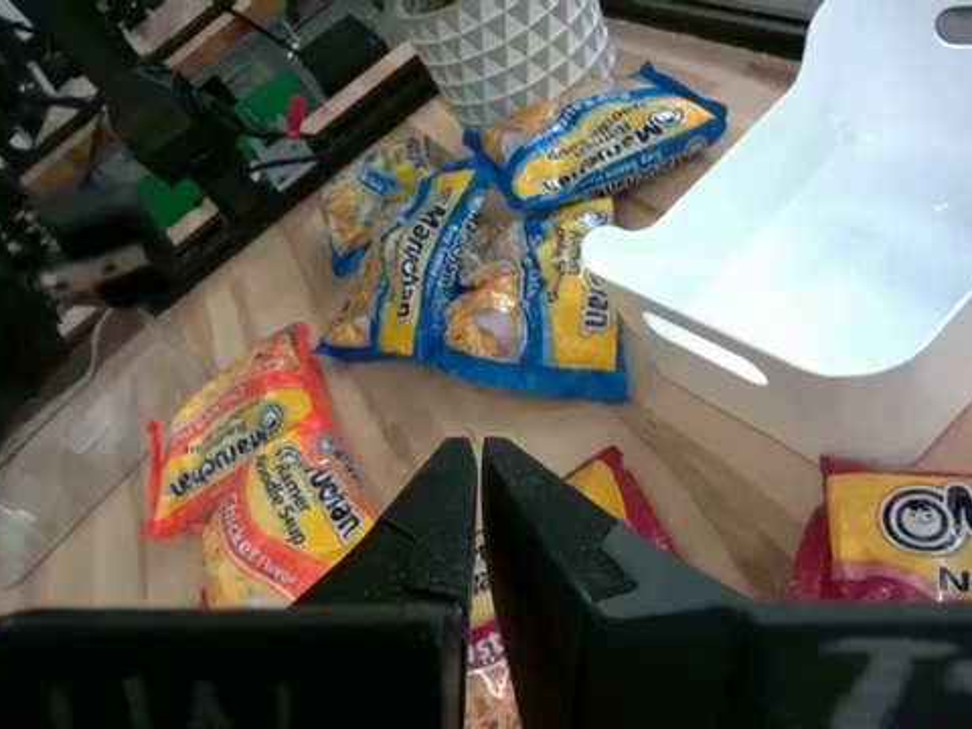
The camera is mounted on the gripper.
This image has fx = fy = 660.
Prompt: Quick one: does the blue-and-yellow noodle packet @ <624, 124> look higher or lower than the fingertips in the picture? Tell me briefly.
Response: The blue-and-yellow noodle packet @ <624, 124> is higher in the picture.

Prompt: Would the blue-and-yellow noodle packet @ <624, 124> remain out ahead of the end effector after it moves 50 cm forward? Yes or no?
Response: no

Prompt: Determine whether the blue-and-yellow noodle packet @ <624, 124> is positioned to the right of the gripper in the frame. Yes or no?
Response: yes

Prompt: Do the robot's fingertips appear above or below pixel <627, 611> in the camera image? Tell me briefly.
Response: In the camera image, the robot's fingertips are above pixel <627, 611>.

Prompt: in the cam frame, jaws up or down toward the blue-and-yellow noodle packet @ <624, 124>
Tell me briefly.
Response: Up, in the camera frame.

